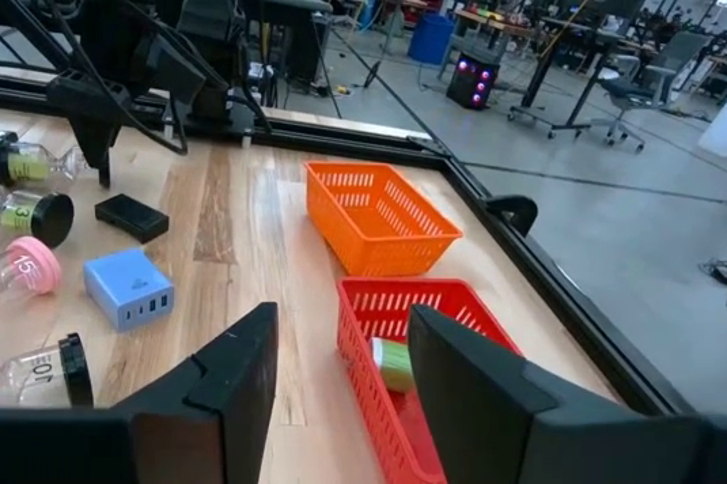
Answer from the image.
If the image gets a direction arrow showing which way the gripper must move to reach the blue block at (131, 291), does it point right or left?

left

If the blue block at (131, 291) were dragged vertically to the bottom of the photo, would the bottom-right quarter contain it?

no

